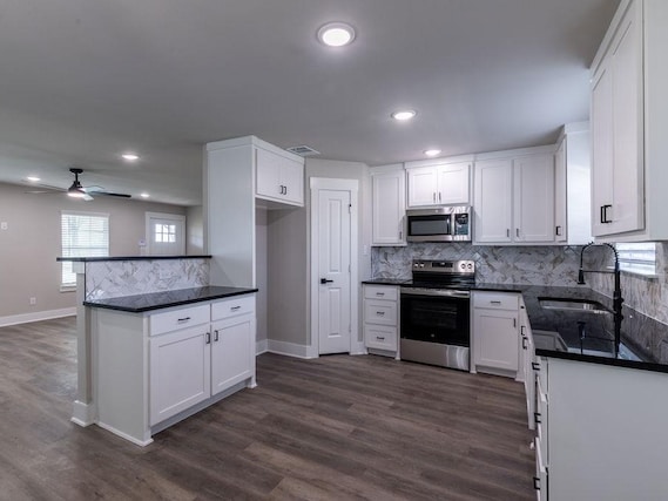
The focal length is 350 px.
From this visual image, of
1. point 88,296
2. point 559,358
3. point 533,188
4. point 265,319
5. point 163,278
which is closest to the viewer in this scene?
point 559,358

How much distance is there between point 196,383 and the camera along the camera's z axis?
2670mm

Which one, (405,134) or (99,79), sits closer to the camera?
(99,79)

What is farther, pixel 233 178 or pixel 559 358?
pixel 233 178

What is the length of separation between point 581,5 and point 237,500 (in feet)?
9.63

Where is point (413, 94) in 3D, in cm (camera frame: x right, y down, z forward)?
(57, -112, 250)

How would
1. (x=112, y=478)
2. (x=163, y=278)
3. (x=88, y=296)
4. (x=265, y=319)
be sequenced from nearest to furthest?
1. (x=112, y=478)
2. (x=88, y=296)
3. (x=163, y=278)
4. (x=265, y=319)

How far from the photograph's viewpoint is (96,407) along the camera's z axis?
8.36 feet

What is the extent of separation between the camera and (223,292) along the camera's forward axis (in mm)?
3024

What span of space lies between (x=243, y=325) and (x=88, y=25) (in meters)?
2.38

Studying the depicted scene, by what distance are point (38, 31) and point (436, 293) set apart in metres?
3.80

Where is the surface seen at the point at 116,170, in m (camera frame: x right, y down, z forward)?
(-3.22, -1.18, 4.98)

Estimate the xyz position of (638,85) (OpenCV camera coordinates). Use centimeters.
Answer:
(119, -65, 141)

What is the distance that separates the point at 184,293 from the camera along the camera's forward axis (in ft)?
9.61

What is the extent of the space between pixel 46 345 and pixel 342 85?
511 centimetres

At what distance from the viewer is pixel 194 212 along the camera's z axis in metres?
9.21

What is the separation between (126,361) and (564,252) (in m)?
4.36

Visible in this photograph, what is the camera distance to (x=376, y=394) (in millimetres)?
3147

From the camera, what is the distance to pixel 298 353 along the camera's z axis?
4215mm

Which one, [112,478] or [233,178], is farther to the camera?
[233,178]

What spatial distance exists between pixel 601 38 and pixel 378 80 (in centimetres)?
118

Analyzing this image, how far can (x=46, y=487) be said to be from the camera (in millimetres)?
1869

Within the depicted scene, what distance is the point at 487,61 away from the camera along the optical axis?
2089 mm
